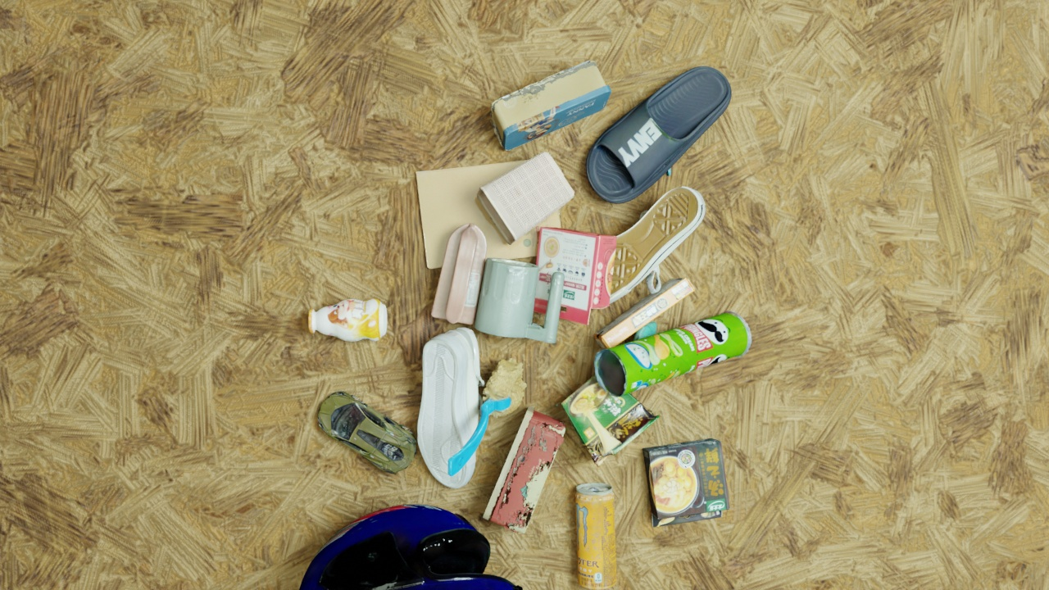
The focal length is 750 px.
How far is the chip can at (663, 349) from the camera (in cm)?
107.8
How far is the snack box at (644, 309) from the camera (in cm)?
111.5
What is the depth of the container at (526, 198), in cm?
108.6
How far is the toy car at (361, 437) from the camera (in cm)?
110.6
